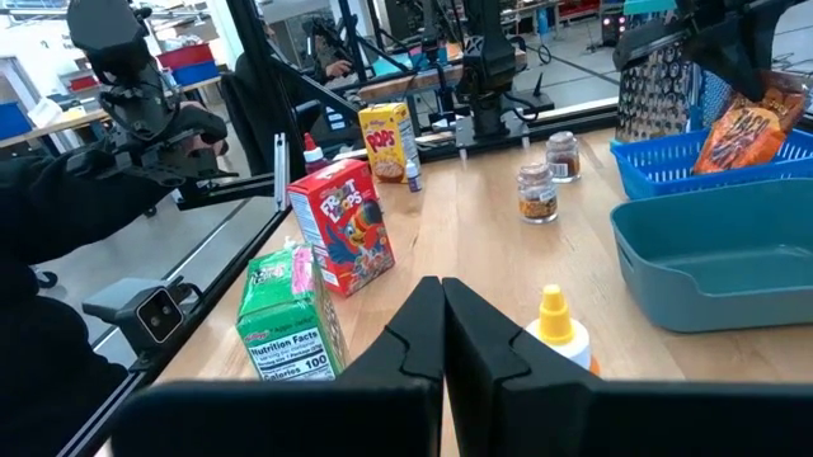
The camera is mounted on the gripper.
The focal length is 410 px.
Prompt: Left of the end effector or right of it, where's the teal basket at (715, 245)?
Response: The teal basket at (715, 245) is positioned to the gripper's right.

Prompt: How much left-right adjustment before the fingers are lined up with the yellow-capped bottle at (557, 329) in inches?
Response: Measured left/right from the fingertips, the yellow-capped bottle at (557, 329) sits 2.1in right.

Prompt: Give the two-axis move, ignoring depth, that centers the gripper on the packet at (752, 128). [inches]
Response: In the plane normal to the approach direction, the tool must move to align with the packet at (752, 128) by 11.9in right and 0.3in up.

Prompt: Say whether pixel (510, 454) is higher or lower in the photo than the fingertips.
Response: In the photo, pixel (510, 454) appears lower than the fingertips.

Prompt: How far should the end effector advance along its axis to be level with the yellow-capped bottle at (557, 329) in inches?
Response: Along where the gripper points, the separation between its tips and the yellow-capped bottle at (557, 329) is 2.1in.

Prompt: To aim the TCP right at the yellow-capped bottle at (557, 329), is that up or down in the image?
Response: To aim directly at the yellow-capped bottle at (557, 329), the end effector must shift, in its own camera frame, down.

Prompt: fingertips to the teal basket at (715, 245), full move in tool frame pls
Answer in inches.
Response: The TCP reaches the teal basket at (715, 245) after a tool-frame translation of 9.6in right, 3.0in down and 8.4in forward.

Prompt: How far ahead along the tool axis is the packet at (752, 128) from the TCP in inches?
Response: Only counting the approach direction, the packet at (752, 128) is forward of the fingertip plane by 11.0in.

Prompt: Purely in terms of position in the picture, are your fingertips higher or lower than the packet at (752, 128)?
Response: In the picture, the fingertips appear lower than the packet at (752, 128).

